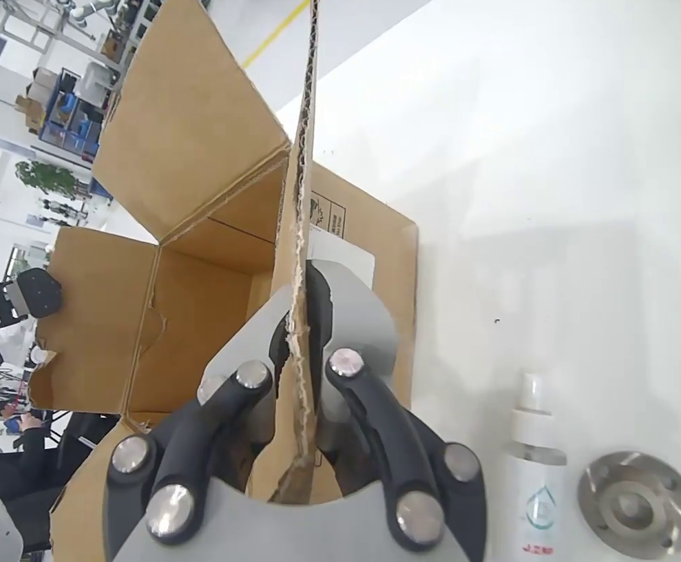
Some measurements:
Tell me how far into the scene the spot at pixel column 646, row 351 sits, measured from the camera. ~7.8 inches
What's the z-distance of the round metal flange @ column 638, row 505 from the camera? ~6.6 inches
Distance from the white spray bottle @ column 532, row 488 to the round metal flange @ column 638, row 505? ~2.0 inches
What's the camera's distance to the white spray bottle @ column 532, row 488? ~7.7 inches
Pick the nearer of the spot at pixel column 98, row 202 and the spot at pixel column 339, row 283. the spot at pixel column 339, row 283
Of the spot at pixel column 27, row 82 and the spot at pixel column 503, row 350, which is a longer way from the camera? the spot at pixel column 27, row 82
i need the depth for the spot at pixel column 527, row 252 ~10.2 inches
